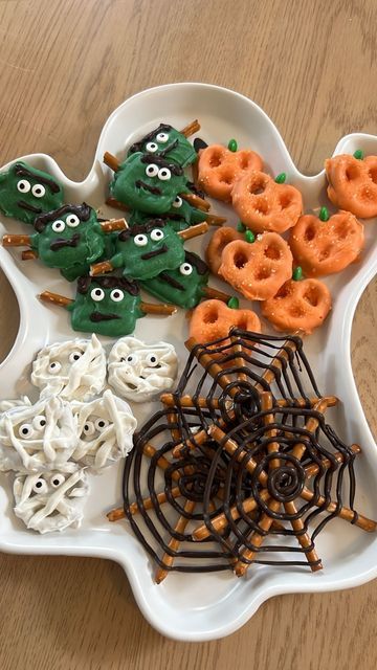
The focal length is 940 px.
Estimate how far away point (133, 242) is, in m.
0.61
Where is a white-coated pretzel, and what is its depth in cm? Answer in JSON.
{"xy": [71, 369], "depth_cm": 59.4}
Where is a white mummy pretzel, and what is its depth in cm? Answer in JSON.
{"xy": [103, 430], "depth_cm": 58.4}
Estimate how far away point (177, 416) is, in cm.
59.1
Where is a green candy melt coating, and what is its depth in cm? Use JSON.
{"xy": [148, 183], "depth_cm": 62.1}
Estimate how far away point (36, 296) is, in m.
0.63
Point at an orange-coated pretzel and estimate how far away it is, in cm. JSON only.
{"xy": [257, 266], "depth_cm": 61.1}
